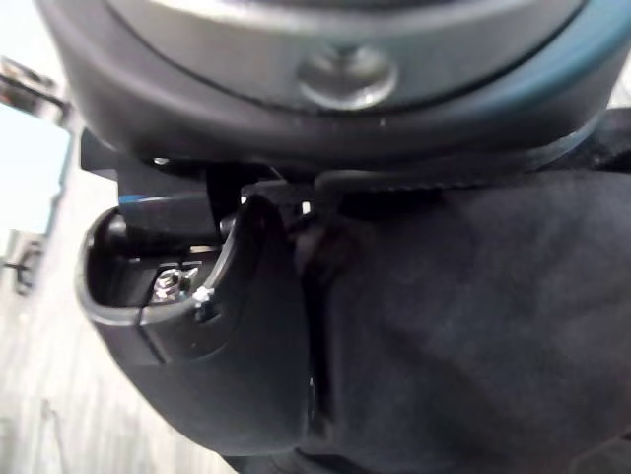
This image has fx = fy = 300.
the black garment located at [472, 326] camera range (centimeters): 9.1
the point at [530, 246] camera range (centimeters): 9.5
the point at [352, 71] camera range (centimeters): 4.1
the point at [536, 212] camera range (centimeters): 9.6
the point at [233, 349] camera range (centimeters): 6.2
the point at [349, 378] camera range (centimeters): 9.3
